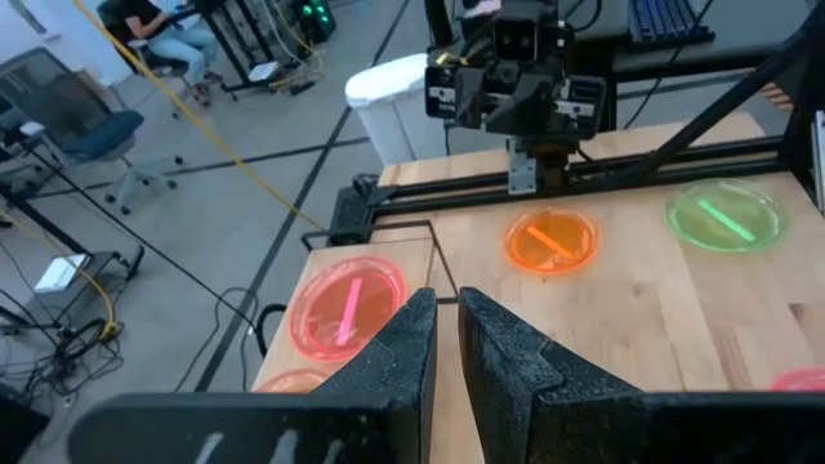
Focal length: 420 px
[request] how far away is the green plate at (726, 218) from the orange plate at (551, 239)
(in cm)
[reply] 25.7 cm
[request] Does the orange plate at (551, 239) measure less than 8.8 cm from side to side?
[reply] no
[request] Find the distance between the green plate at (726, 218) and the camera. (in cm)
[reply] 62.8 cm
